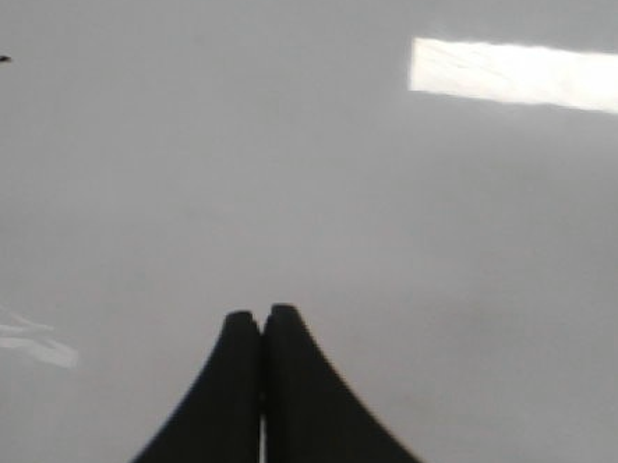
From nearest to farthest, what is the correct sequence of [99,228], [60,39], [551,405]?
1. [551,405]
2. [99,228]
3. [60,39]

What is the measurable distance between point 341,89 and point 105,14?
12.3 cm

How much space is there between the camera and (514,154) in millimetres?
236

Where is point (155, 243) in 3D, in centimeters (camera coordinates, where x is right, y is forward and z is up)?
(-6.0, 26.4, -0.5)

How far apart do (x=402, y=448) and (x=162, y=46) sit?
24.7cm

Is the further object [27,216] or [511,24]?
[27,216]

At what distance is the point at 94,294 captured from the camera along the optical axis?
0.265 metres

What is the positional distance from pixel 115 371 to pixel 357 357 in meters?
0.091

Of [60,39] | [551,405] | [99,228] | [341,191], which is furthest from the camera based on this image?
[60,39]

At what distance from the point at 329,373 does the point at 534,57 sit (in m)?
0.186

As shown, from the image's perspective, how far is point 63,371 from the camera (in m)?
0.259

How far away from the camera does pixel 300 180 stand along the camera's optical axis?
0.254 meters

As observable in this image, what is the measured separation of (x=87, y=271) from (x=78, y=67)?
96mm

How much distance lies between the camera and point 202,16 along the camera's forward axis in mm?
288

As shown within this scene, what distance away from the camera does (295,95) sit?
0.869 feet

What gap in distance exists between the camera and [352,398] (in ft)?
0.288

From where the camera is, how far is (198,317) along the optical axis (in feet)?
0.822

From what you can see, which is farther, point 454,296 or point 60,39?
point 60,39

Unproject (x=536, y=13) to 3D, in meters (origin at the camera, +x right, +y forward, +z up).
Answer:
(0.081, 0.248, 0.079)

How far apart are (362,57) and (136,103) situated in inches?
3.86

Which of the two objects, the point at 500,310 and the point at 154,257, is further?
the point at 154,257

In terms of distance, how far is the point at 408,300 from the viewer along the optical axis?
0.232 m

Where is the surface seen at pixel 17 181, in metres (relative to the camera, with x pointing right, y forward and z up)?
(-0.127, 0.290, 0.021)
